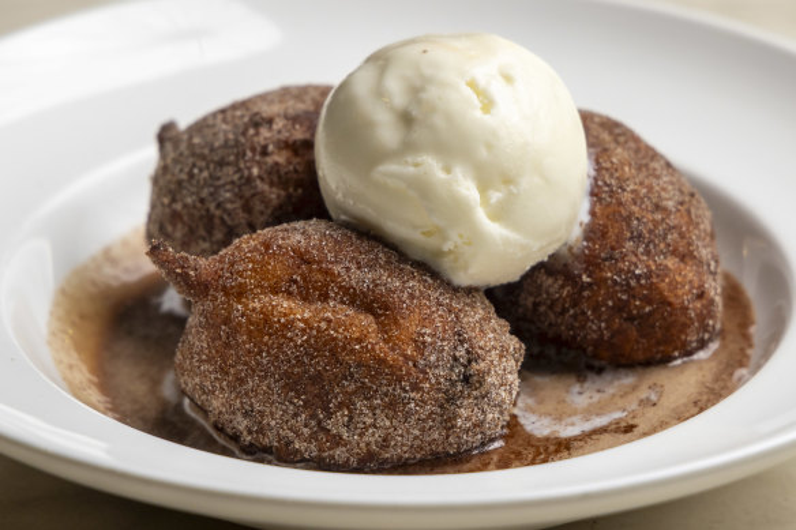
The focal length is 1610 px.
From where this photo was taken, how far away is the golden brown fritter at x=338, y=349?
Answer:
282 millimetres
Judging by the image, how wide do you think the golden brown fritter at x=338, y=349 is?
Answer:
41 millimetres
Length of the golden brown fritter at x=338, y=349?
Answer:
69 millimetres
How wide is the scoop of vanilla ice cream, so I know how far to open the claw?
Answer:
51 millimetres
